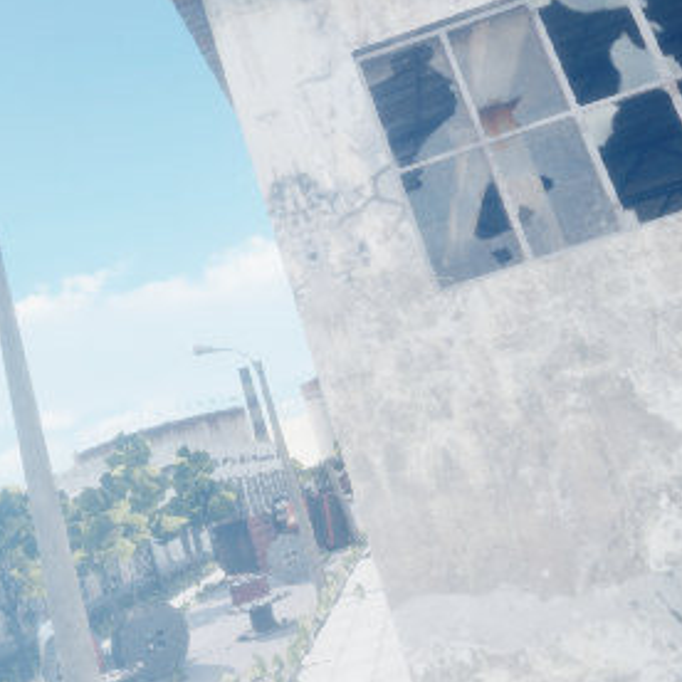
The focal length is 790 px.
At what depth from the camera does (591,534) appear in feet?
23.2

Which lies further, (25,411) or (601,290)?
(25,411)

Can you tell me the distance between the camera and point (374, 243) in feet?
24.8

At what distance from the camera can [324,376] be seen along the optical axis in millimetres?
7446

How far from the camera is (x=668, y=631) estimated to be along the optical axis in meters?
6.93

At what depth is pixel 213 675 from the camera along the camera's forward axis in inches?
856

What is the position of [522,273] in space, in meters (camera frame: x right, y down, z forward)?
(1.65, -0.66, 7.39)

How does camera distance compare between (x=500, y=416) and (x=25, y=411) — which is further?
(x=25, y=411)

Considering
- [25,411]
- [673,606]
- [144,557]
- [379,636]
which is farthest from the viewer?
[144,557]

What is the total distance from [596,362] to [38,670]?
31293 millimetres

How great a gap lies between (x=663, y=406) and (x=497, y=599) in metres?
2.19

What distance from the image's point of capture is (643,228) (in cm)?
733

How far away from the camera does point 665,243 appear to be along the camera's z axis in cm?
730

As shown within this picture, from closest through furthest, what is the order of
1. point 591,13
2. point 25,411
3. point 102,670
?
point 25,411
point 591,13
point 102,670

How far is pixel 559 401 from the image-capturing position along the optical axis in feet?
23.7

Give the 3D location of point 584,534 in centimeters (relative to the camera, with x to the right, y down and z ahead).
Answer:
(205, 161, 708)

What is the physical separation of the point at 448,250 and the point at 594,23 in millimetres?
7405

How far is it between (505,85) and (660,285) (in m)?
4.29

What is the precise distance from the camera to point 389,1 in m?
7.84

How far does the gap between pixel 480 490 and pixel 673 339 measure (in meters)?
2.16

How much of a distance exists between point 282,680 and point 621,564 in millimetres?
13232

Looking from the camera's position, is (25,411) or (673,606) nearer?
(673,606)

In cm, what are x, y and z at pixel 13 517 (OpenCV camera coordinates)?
(-1248, 656, 2992)
